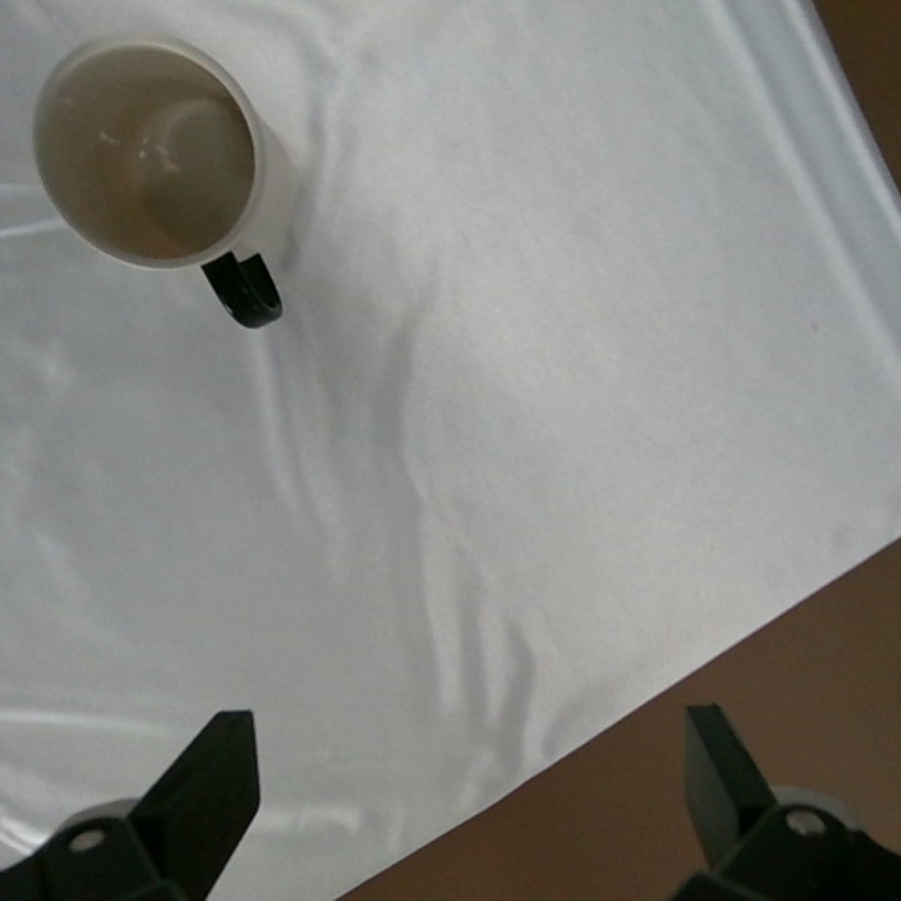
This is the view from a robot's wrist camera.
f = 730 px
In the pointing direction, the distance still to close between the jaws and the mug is 9.3 inches.
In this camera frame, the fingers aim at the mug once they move up.
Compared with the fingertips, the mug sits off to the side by 7.0 inches left.
